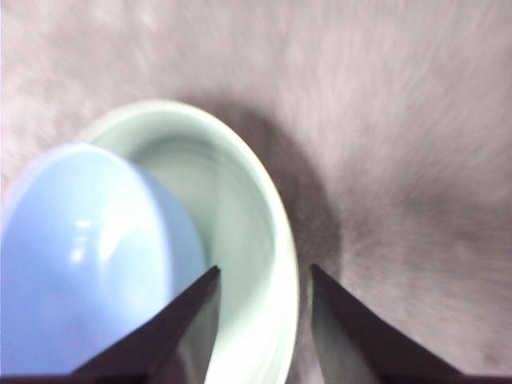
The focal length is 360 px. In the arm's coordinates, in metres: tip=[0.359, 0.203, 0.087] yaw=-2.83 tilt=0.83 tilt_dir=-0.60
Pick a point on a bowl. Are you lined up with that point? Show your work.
Bowl: at (89, 256)
Where the gripper would land if it went straight down: (331, 280)
Error right in the image ≈ -0.144 m
Error up in the image ≈ 0.014 m
Image right, in the arm's axes = (cos(yaw), sin(yaw)) = (cos(-2.83), sin(-2.83)) = (-0.952, -0.307)
Image up, in the arm's axes = (-sin(yaw), cos(yaw)) = (0.307, -0.952)
Move = error right * image right + error up * image up = -0.144 * (-0.952, -0.307) + 0.014 * (0.307, -0.952) = (0.141, 0.031) m
New position = tip + move = (0.359, 0.203) + (0.141, 0.031) = (0.500, 0.234) m
Length of the move = sqrt(0.141^2 + 0.031^2) = 0.144 m
Lined up (within 0.02 m)? 0.144 >= 0.02, so no
